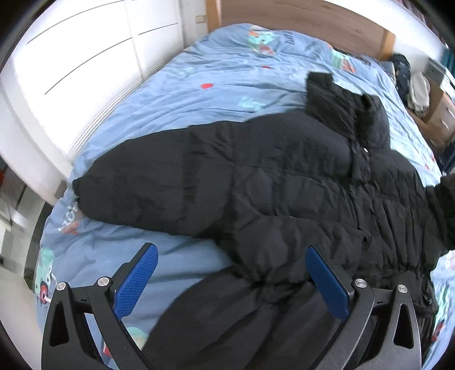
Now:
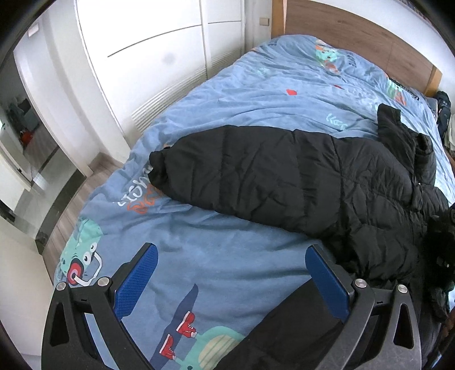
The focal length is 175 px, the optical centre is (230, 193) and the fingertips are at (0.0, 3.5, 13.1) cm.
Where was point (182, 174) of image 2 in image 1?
[89, 196]
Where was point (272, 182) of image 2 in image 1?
[149, 189]
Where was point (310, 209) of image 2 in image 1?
[188, 209]
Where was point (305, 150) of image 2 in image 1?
[191, 146]
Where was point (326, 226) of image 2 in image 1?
[207, 225]
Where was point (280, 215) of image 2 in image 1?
[158, 220]
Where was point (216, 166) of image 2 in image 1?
[109, 184]
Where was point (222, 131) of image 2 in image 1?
[119, 148]
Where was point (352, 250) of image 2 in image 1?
[235, 251]
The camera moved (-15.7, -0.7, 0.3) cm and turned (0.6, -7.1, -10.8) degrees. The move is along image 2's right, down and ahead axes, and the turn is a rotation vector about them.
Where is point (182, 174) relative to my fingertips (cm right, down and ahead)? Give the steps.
Same point in image 1: (89, 196)
Lens distortion: too large to triangulate
Depth ~ 28.9 cm
Right of the camera ~ -8.1 cm
Down from the camera ~ -3.2 cm
From the fingertips = (right, down, depth) - fingertips = (-8.1, -3.2, 28.9) - (0.0, 3.5, 13.1) = (-8.1, -6.7, 15.8) cm
Is that point where the fingertips would close? no
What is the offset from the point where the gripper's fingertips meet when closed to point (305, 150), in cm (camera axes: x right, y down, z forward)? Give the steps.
Same point in image 1: (191, 146)
Lens distortion: too large to triangulate
Depth ~ 30.1 cm
Right of the camera ~ 14.1 cm
Down from the camera ~ -8.0 cm
From the fingertips = (right, down, depth) - fingertips = (14.1, -8.0, 30.1) - (0.0, 3.5, 13.1) = (14.1, -11.5, 17.0) cm
Is that point where the fingertips would close? no
